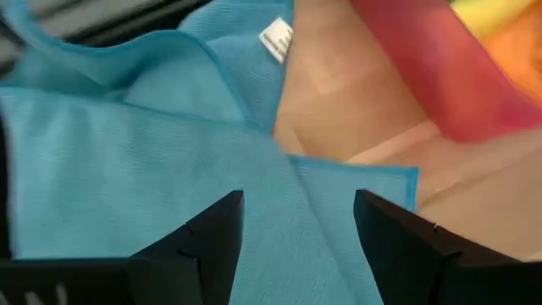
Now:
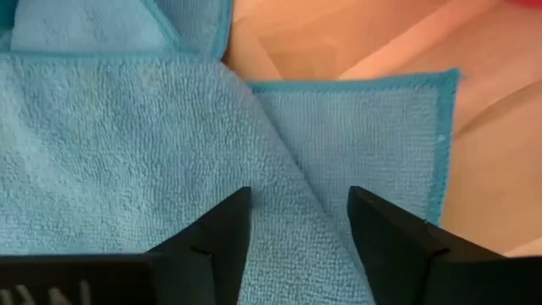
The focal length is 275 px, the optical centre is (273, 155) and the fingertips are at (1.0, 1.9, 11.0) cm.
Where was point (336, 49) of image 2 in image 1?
[343, 143]
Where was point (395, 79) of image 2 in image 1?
[381, 167]
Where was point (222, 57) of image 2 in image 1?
[271, 134]
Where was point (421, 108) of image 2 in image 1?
[396, 188]
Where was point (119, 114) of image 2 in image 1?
[199, 159]
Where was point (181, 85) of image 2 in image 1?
[244, 147]
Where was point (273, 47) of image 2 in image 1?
[302, 135]
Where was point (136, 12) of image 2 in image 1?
[224, 96]
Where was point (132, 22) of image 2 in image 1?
[217, 102]
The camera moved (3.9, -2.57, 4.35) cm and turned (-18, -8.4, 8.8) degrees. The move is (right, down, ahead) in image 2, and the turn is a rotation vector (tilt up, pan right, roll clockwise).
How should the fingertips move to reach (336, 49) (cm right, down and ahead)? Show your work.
Same point in image 1: (343, 143)
Lens distortion: small
Corrected for the turn = (343, 143) rotated by (18, 8.4, -8.8) degrees = (385, 33)
Shift in x = 385 - 336 = 49 px
Pixels from centre = 385 - 273 = 112 px
Depth = (focal length * move right - pixels from centre * move ahead) / shift = (275 * 3.9 - 112 * 4.35) / 49 = (1072.5 - 487.2) / 49 = 585.3 / 49 = 11.9 cm
Right of the camera = (x - centre x) * depth / focal length = (336 - 273) * 11.9 / 275 = 2.7 cm
Down from the camera = (y - centre y) * depth / focal length = (49 - 155) * 11.9 / 275 = -4.6 cm
Offset = (right, down, depth) - fingertips = (2.7, -4.6, 11.9) - (1.0, 1.9, 11.0) = (1.7, -6.5, 0.9) cm
Between the fingers? no
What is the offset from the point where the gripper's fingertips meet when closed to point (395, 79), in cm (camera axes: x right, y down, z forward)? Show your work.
Same point in image 1: (381, 167)
Lens distortion: small
Corrected for the turn = (381, 167) rotated by (18, 8.4, -8.8) degrees = (431, 54)
Shift in x = 431 - 395 = 36 px
Pixels from centre = 431 - 273 = 158 px
Depth = (focal length * move right - pixels from centre * move ahead) / shift = (275 * 3.9 - 158 * 4.35) / 36 = (1072.5 - 687.3) / 36 = 385.2 / 36 = 10.7 cm
Right of the camera = (x - centre x) * depth / focal length = (395 - 273) * 10.7 / 275 = 4.7 cm
Down from the camera = (y - centre y) * depth / focal length = (79 - 155) * 10.7 / 275 = -3.0 cm
Offset = (right, down, depth) - fingertips = (4.7, -3.0, 10.7) - (1.0, 1.9, 11.0) = (3.7, -4.9, -0.3) cm
Between the fingers? no
